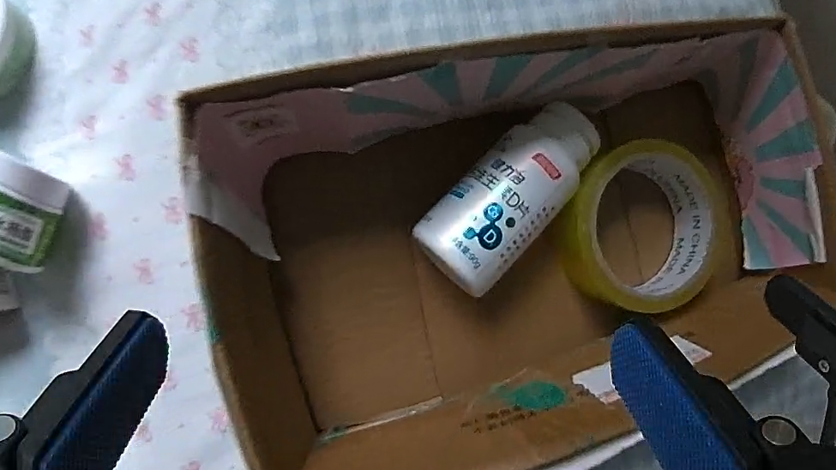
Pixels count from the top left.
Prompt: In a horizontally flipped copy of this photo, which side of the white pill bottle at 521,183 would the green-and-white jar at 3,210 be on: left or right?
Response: Right.

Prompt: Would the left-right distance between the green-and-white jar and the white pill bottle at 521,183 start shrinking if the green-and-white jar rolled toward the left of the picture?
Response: No.

